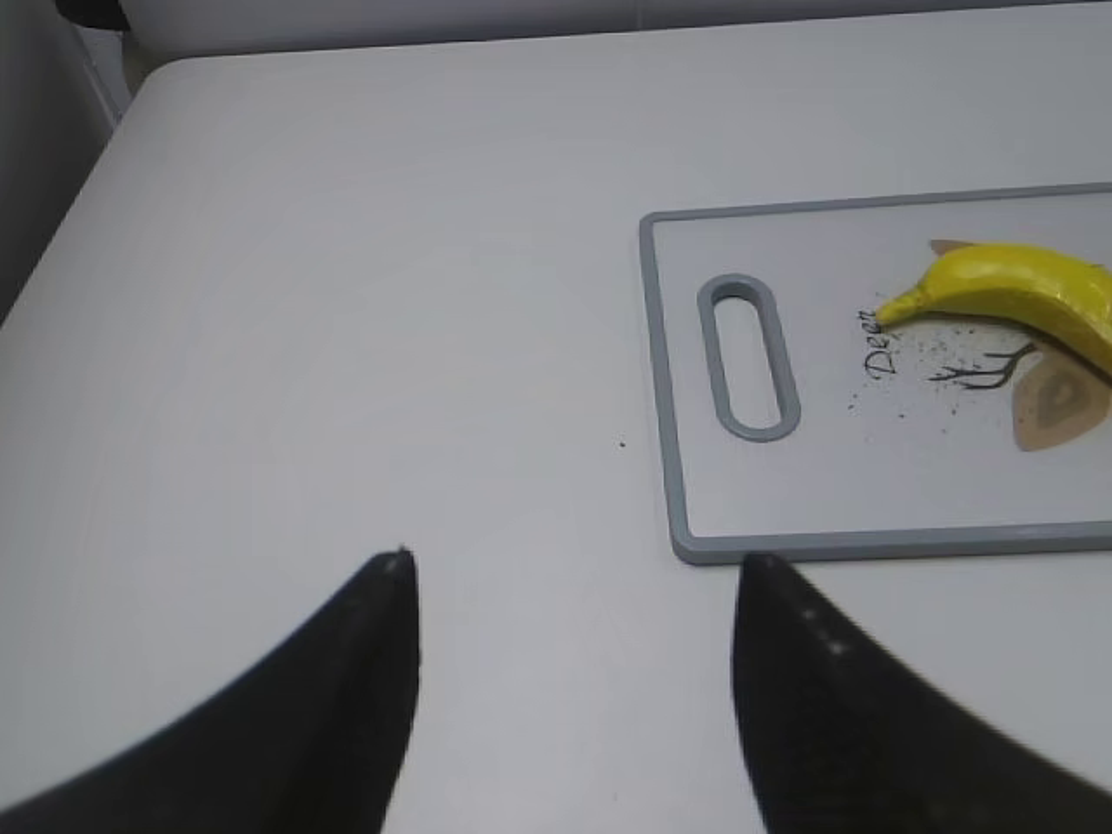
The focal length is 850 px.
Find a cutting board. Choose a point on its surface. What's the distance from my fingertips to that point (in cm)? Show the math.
Where the fingertips would meet: pixel (577, 621), depth ~ 12.0 cm
Cutting board: pixel (824, 435), depth ~ 40.0 cm
Ahead = object depth - fingertip depth = 40.0 - 12.0 = 28.0 cm
Right of the fingertips ~ 12.1 cm
Down from the fingertips ~ -1.1 cm
Total distance = sqrt(ahead**2 + right**2 + down**2) = sqrt(28.0**2 + 12.1**2 + (-1.1)**2) = 30.5 cm
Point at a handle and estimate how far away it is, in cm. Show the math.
Location: (735, 285)
Opposite edges: (707, 367), (786, 348)
Size in pixels = sqrt((786 - 707)**2 + (367 - 348)**2) = 81 px
Real size ~ 4.2 cm
Depth = focal length * real size / size in pixels = 850 * 4.2 / 81 = 44.1 cm
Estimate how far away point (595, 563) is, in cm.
37.4
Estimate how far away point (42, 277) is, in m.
0.518
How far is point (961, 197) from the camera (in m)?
0.497
